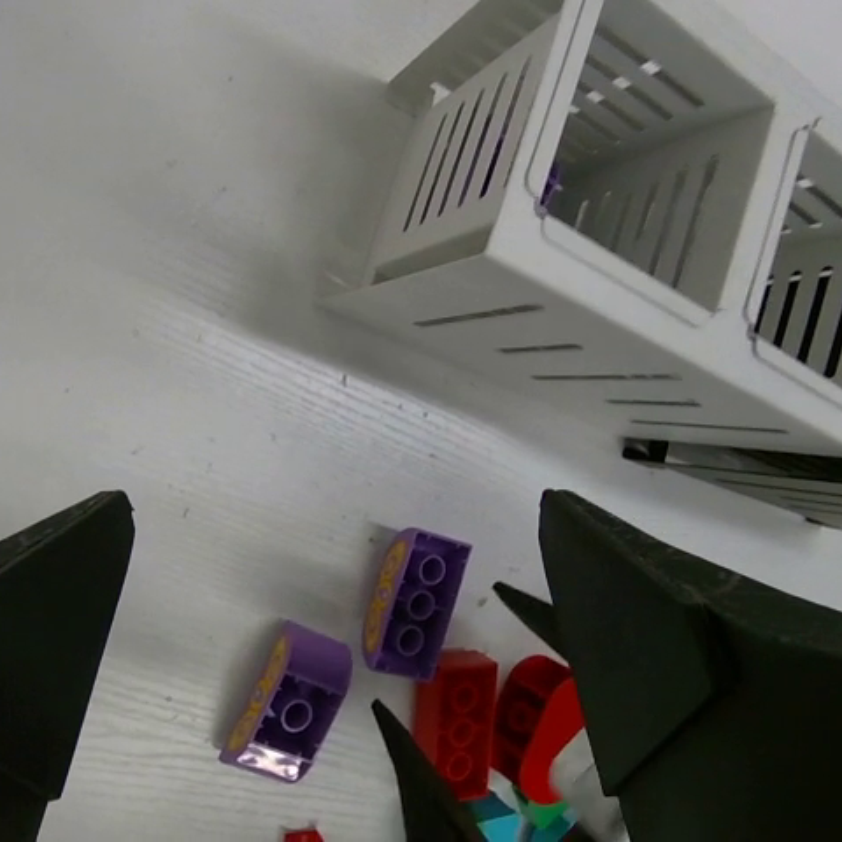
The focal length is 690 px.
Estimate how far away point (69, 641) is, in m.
0.119
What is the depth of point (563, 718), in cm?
32.5
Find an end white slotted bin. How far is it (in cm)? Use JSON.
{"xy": [700, 288], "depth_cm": 22.2}
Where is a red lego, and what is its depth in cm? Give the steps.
Pixel: (455, 702)
Endpoints: (415, 721), (492, 726)
Span in the image = sqrt((492 - 415)**2 + (726 - 721)**2) = 77 px
True span ~ 3.6 cm
Distance = focal length * true span / span in the image = 690 * 3.6 / 77 = 32.3 cm
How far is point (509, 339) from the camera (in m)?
0.252
